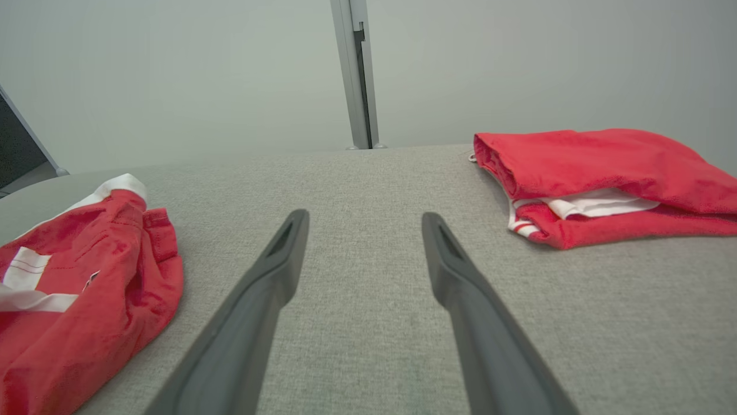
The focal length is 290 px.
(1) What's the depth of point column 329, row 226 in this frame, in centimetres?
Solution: 25.1 cm.
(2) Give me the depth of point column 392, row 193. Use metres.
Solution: 0.286 m.
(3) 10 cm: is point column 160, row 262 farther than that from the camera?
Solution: Yep.
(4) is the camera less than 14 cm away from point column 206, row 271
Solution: Nope.
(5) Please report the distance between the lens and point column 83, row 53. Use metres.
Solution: 0.654 m.
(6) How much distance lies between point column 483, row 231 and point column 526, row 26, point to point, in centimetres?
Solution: 50.0 cm.
